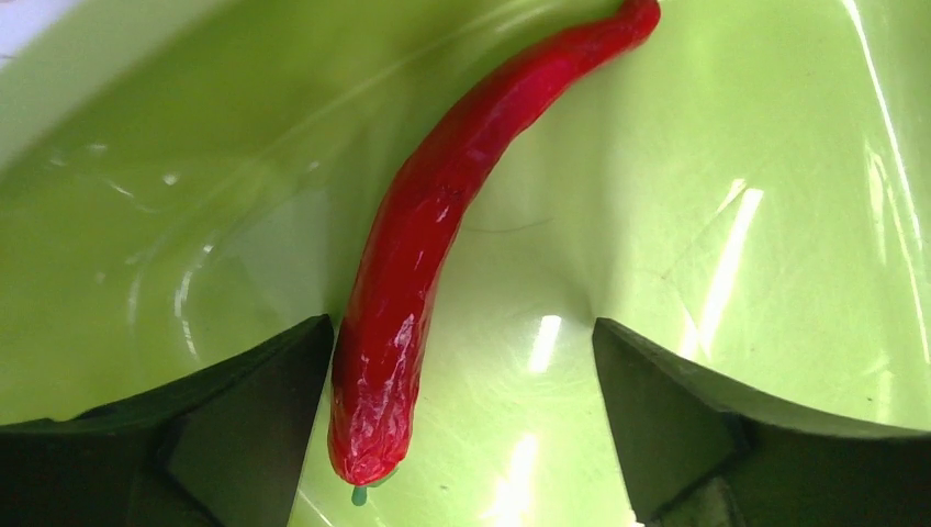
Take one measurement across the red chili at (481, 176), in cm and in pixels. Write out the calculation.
True size ~ 13.2 cm
Edges: (328, 439), (568, 29)
Size in pixels = sqrt((568 - 328)**2 + (439 - 29)**2) = 475 px
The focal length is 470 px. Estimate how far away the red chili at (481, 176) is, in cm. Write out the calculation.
Depth = focal length * true size / size in pixels = 470 * 13.2 / 475 = 13.1 cm
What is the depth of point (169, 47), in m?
0.119
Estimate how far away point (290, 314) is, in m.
0.151
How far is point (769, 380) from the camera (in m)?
0.165
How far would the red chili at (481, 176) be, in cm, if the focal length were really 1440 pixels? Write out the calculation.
Depth = focal length * true size / size in pixels = 1440 * 13.2 / 475 = 40.0 cm
